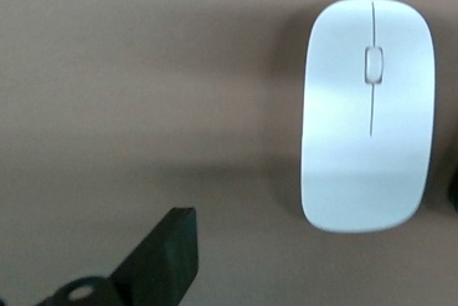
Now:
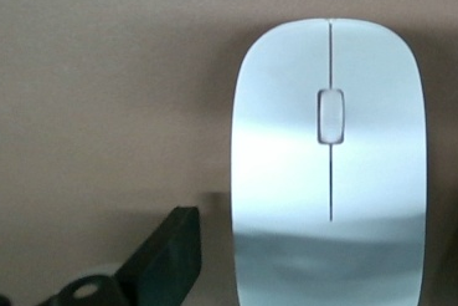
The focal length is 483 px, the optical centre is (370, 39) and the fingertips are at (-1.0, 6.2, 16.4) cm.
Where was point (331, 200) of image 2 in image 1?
[371, 121]
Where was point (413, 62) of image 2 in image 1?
[428, 30]
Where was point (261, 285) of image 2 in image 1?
[320, 178]
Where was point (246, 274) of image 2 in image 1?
[310, 171]
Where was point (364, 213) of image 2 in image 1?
[393, 130]
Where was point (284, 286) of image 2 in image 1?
[336, 180]
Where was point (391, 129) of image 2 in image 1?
[413, 75]
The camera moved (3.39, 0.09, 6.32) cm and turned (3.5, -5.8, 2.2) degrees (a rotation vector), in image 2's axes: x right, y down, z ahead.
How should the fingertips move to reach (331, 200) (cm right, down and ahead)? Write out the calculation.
Same point in image 1: (371, 121)
Lens distortion: small
Without the rotation = (371, 121) rotated by (-3.5, 5.8, -2.2) degrees = (424, 151)
Shift in x = 424 − 331 = 93 px
Pixels from centre = 424 − 370 = 54 px
Depth = (focal length × move right − pixels from centre × move ahead) ÷ shift = (483 × 3.39 − 54 × 6.32) ÷ 93 = (1637.37 − 341.28) ÷ 93 = 1296.09 ÷ 93 = 13.9 cm
Right of the camera = (x − centre x) × depth ÷ focal length = (331 − 370) × 13.9 ÷ 483 = -1.1 cm
Down from the camera = (y − centre y) × depth ÷ focal length = (200 − 39) × 13.9 ÷ 483 = 4.6 cm
Offset = (right, down, depth) − fingertips = (-1.1, 4.6, 13.9) − (-1.0, 6.2, 16.4) = (-0.1, -1.6, -2.5) cm
If I closed now, would that point be between the fingertips? maybe
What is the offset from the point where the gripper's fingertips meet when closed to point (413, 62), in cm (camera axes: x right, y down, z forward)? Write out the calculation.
Same point in image 1: (428, 30)
Lens distortion: small
Without the rotation = (428, 30) rotated by (-3.5, 5.8, -2.2) degrees = (479, 56)
Shift in x = 479 − 413 = 66 px
Pixels from centre = 479 − 370 = 109 px
Depth = (focal length × move right − pixels from centre × move ahead) ÷ shift = (483 × 3.39 − 109 × 6.32) ÷ 66 = (1637.37 − 688.88) ÷ 66 = 948.49 ÷ 66 = 14.4 cm
Right of the camera = (x − centre x) × depth ÷ focal length = (413 − 370) × 14.4 ÷ 483 = 1.3 cm
Down from the camera = (y − centre y) × depth ÷ focal length = (62 − 39) × 14.4 ÷ 483 = 0.7 cm
Offset = (right, down, depth) − fingertips = (1.3, 0.7, 14.4) − (-1.0, 6.2, 16.4) = (2.3, -5.5, -2.0) cm
If I closed now, would that point be between the fingertips? no
